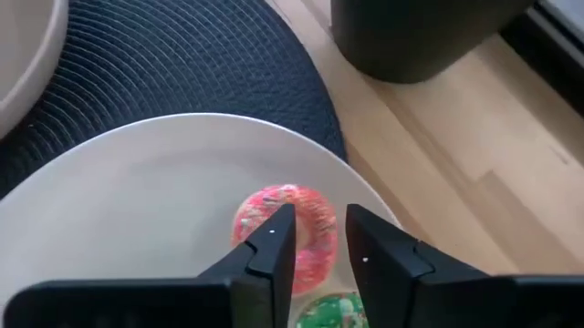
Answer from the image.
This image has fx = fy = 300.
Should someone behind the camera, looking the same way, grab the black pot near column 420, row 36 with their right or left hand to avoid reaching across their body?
right
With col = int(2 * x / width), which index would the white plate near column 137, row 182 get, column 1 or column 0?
column 0
